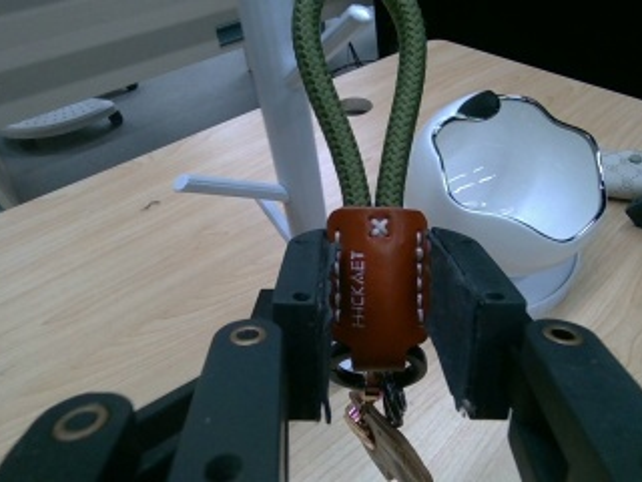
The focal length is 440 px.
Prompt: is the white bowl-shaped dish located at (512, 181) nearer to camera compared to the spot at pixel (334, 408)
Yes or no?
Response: No

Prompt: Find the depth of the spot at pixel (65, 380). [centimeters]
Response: Roughly 29.7 centimeters.

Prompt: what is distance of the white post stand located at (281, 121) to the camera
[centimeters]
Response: It's about 17.8 centimeters away.

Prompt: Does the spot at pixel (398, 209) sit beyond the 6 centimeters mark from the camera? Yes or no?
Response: Yes

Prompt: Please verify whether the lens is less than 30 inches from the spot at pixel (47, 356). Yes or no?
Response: Yes

